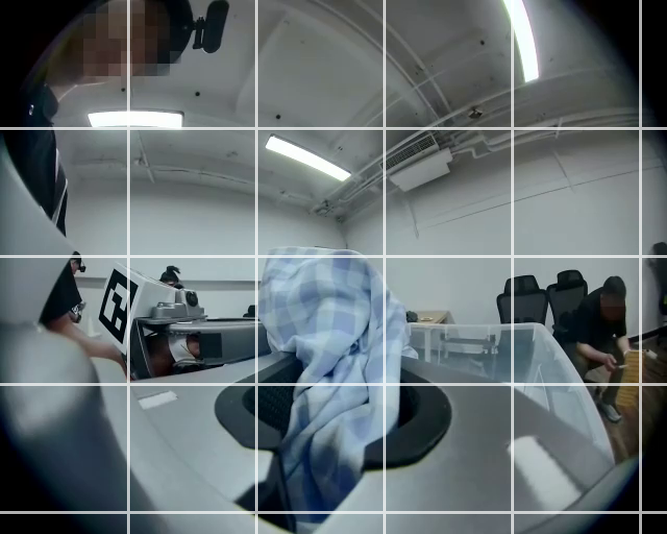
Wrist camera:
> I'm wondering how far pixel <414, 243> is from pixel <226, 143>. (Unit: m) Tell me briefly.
3.32 m
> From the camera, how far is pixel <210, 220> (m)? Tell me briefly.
About 2.09 m.
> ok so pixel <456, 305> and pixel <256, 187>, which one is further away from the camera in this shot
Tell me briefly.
Pixel <256, 187>, I'd say.
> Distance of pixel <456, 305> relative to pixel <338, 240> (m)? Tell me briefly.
Somewhere around 2.76 m.
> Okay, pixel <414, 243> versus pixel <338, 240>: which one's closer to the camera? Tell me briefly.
Pixel <414, 243>, it seems.
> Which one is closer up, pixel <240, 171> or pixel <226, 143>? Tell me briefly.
Pixel <226, 143> is closer to the camera.
